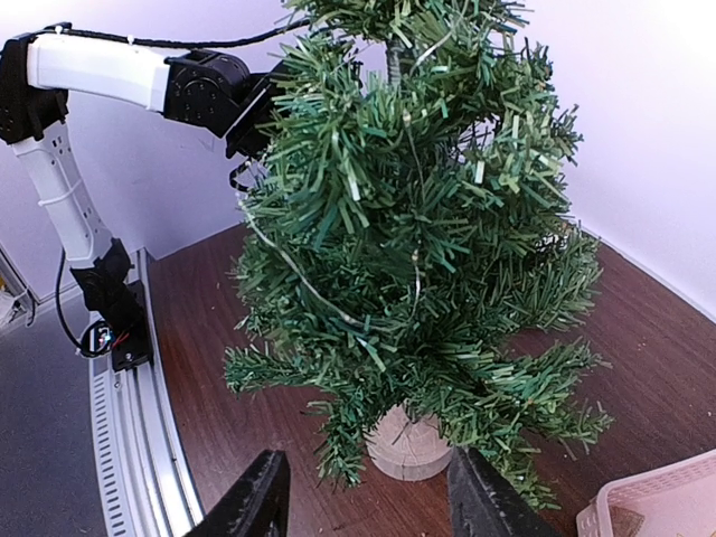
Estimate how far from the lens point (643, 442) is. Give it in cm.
31.2 cm
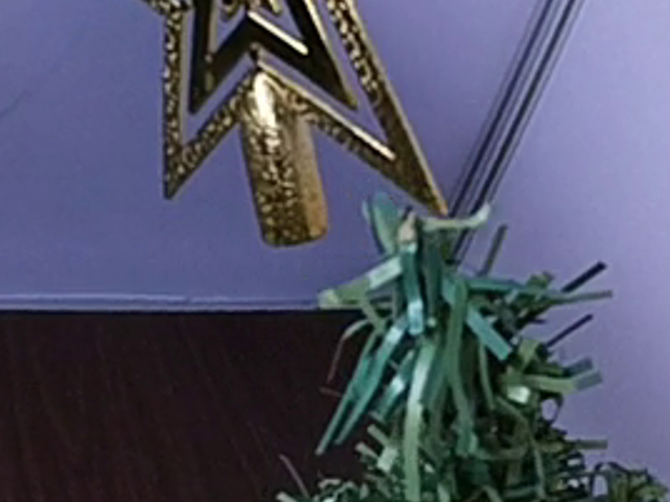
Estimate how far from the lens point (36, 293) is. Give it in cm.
81.0 cm
